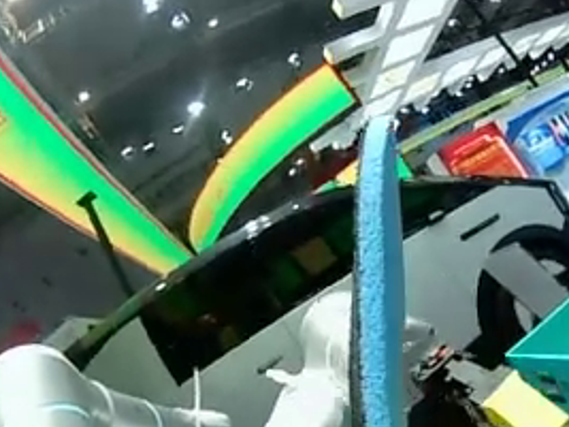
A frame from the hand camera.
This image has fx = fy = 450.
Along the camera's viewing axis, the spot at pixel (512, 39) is 740 centimeters out.
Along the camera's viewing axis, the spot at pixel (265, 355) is 254 centimeters out.
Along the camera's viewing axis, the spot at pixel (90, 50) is 515 centimeters out.
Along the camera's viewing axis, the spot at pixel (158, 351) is 262 centimeters out.
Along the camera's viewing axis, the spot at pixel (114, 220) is 673 centimeters out.
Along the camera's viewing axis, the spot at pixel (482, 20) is 727 centimeters out.
